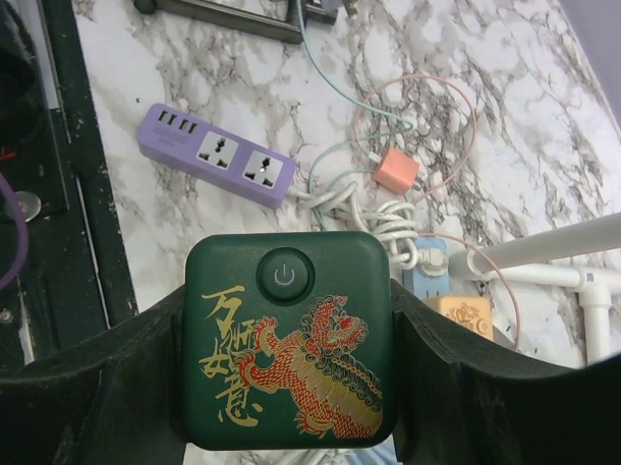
| which farther the green socket block near 288,338 vs the purple power strip near 215,168 | The purple power strip |
| which farther the small orange plug near 396,172 vs pixel 521,362 | The small orange plug near 396,172 |
| which farther pixel 414,194 vs pixel 166,170 | Pixel 414,194 |
| which farther pixel 242,231 vs pixel 142,398 | Pixel 242,231 |
| lens-to-pixel 139,31 distance | 44.8cm |
| Distance (pixel 166,170, the small orange plug near 396,172) | 25.1cm |
